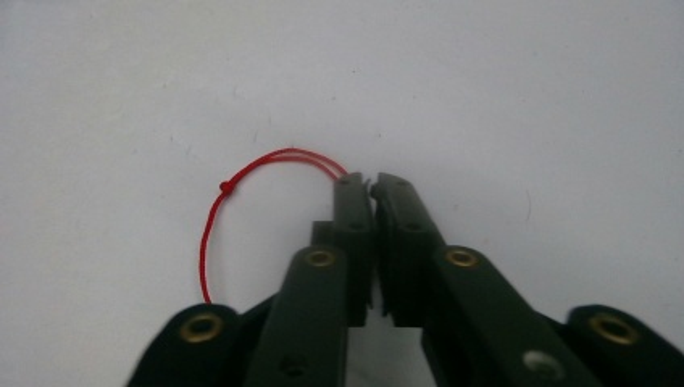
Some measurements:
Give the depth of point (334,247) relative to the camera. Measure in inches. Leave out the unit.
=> 2.9
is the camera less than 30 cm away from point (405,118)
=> Yes
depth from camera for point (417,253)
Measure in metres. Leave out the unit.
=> 0.076
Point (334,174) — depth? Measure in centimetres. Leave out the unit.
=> 12.4
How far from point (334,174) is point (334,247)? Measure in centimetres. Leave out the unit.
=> 5.3
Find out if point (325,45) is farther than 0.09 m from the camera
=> Yes
